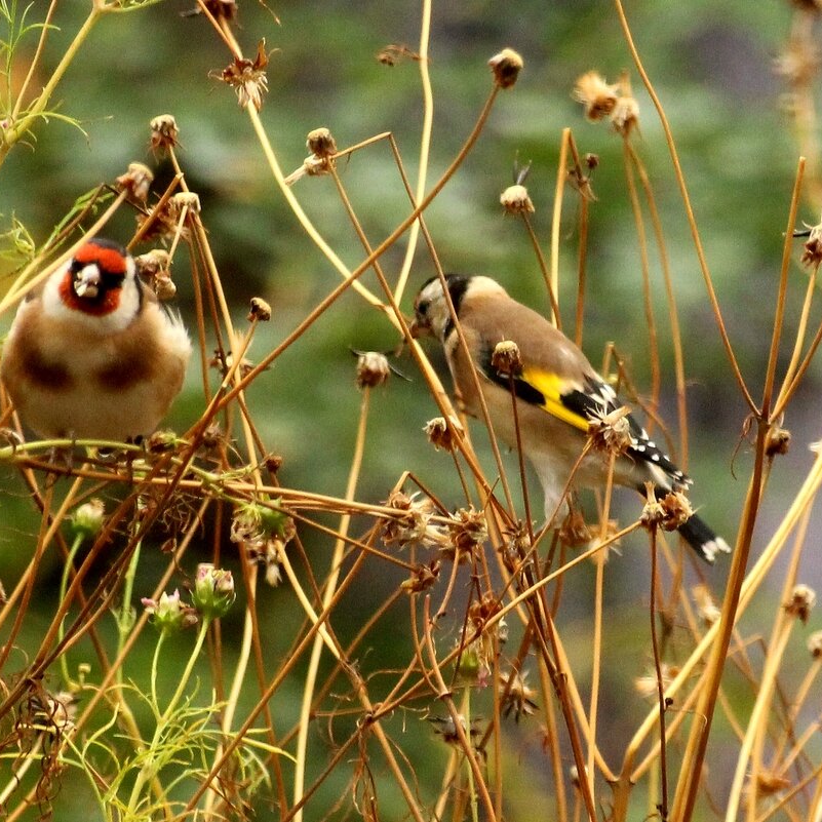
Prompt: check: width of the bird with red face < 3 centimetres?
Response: no

